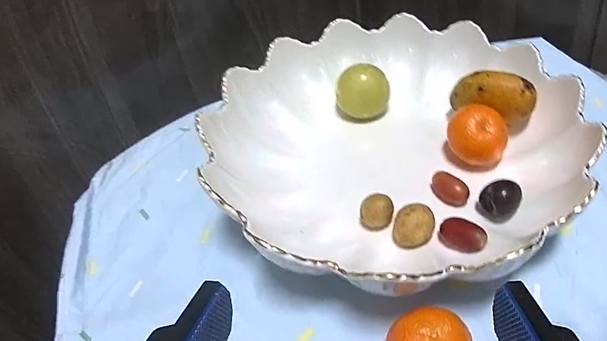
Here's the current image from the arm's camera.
Q1. Tell me how wide the green grape is. Tell me briefly.
A1. Something like 4.4 cm.

Q2. Depth of the green grape from the viewer? Tell me briefly.
A2. Roughly 33.0 cm from the viewpoint.

Q3. please estimate depth for the white scalloped bowl
Tell me briefly.
A3. It's about 31.2 cm away.

